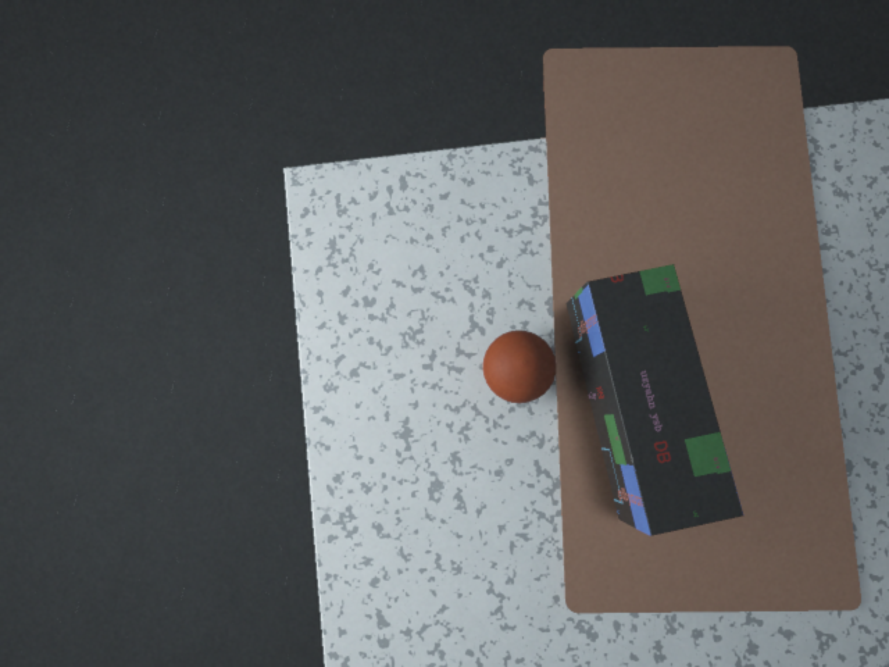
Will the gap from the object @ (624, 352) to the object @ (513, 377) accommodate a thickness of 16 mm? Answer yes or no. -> Yes
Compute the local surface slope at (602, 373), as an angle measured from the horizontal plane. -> About 90 deg
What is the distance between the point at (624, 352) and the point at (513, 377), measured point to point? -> About 100 mm
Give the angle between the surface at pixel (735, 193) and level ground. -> About 0 deg
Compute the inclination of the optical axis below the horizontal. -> About 81 deg
